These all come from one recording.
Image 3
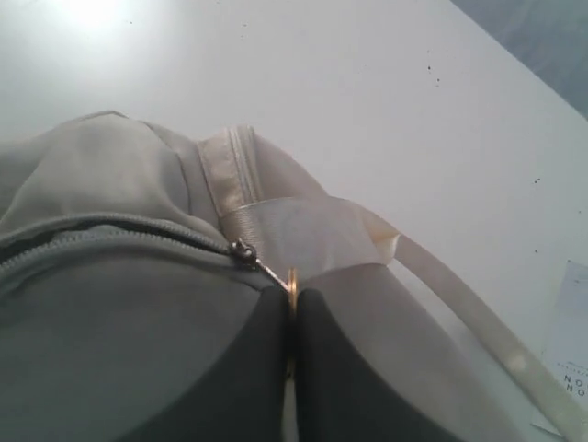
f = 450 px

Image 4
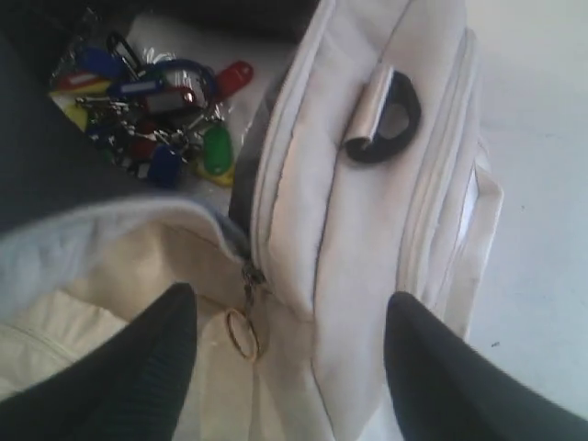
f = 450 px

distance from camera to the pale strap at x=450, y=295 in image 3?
Relative to the camera, the pale strap at x=450, y=295 in image 3 sits at a depth of 316 millimeters.

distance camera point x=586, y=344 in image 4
Point x=586, y=344 in image 4 appears at a camera distance of 339 millimeters.

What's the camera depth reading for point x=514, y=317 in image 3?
The distance from the camera to point x=514, y=317 in image 3 is 305 millimeters.

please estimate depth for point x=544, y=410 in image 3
Point x=544, y=410 in image 3 appears at a camera distance of 275 millimeters.

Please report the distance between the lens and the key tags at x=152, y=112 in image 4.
The key tags at x=152, y=112 in image 4 sits 459 millimeters from the camera.

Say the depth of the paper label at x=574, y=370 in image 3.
Measured from the camera, the paper label at x=574, y=370 in image 3 is 286 millimeters away.

